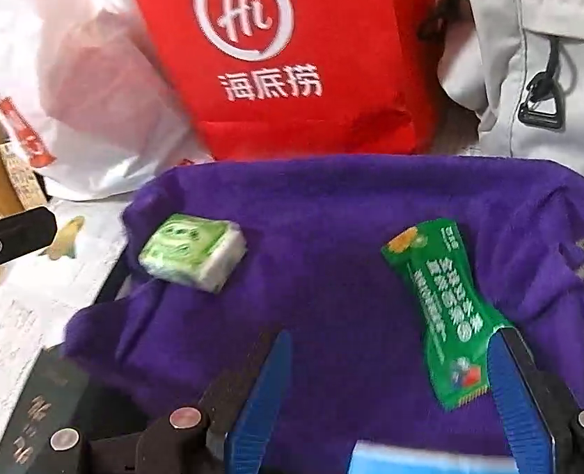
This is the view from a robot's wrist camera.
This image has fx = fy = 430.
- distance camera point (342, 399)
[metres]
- Roughly 0.231 metres
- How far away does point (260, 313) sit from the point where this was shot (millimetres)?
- Roughly 292 millimetres
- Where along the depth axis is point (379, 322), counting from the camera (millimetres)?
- Roughly 257 millimetres
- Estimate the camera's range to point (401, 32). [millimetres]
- Roughly 261 millimetres
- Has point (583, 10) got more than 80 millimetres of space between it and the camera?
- Yes
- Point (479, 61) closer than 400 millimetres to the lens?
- Yes
